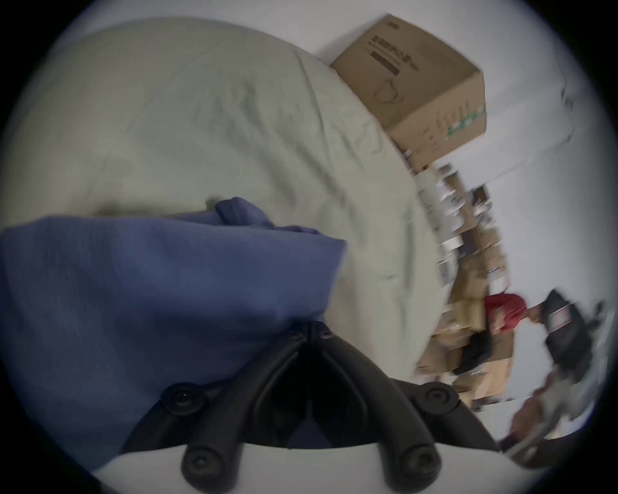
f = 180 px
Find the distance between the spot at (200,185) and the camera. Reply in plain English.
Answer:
That's 0.097 metres.
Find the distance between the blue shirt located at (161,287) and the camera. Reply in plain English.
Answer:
That's 0.074 metres.
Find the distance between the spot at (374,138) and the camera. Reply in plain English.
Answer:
That's 0.368 metres.
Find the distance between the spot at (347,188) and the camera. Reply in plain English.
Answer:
That's 0.200 metres.
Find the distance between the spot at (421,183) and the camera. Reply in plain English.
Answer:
That's 0.564 metres.
